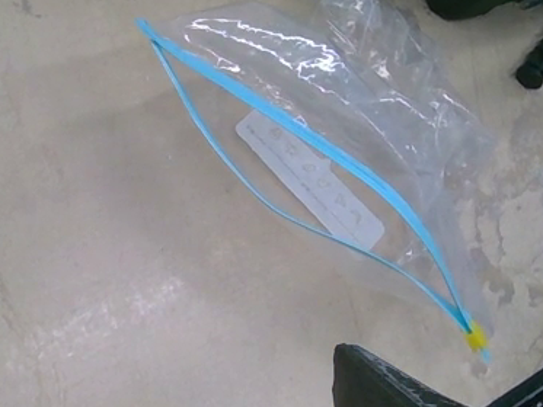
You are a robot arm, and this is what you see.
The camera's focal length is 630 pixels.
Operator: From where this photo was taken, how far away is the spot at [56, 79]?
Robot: 15.4 inches.
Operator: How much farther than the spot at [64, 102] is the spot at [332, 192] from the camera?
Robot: 2.3 inches.
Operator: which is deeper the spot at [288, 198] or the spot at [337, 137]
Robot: The spot at [288, 198].
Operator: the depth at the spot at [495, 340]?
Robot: 18.3 inches.
